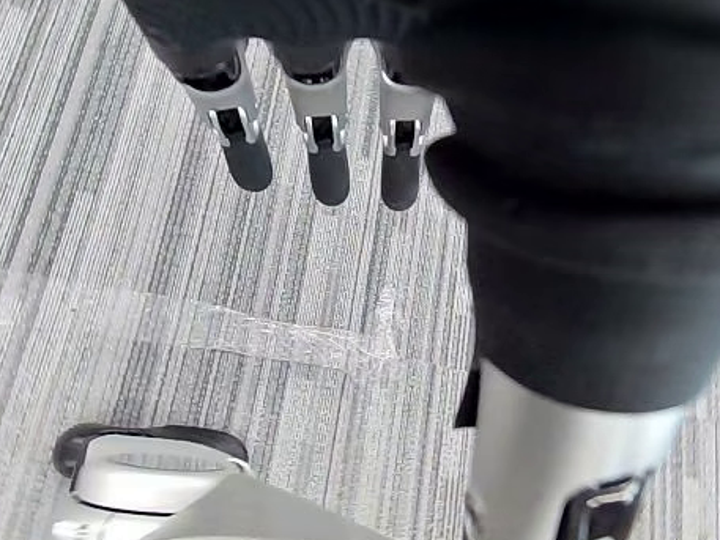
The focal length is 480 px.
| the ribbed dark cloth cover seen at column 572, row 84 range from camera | 0.044 m. |
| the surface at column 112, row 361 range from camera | 0.529 m. |
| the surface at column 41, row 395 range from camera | 0.508 m. |
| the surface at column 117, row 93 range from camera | 0.601 m. |
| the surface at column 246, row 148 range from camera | 0.182 m. |
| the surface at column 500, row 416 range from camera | 0.072 m. |
